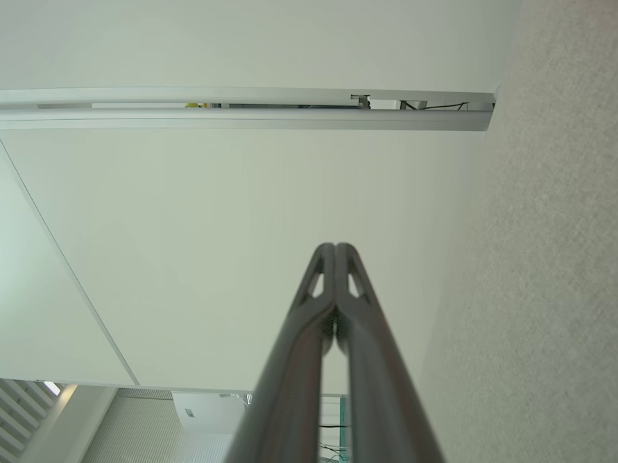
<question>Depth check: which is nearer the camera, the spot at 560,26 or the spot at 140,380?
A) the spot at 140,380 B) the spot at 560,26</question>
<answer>B</answer>
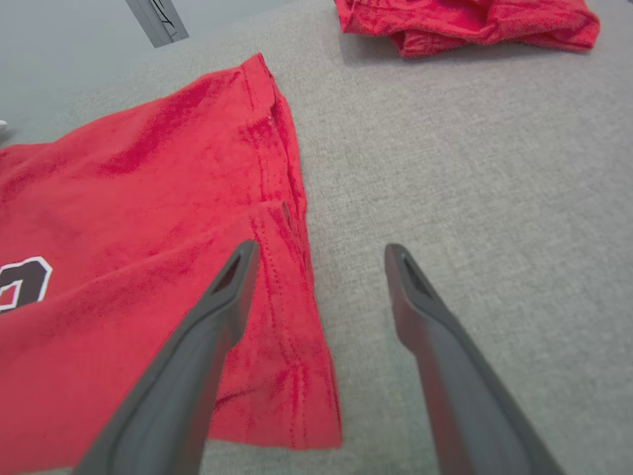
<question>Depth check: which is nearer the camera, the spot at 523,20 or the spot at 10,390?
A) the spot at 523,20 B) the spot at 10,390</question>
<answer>B</answer>
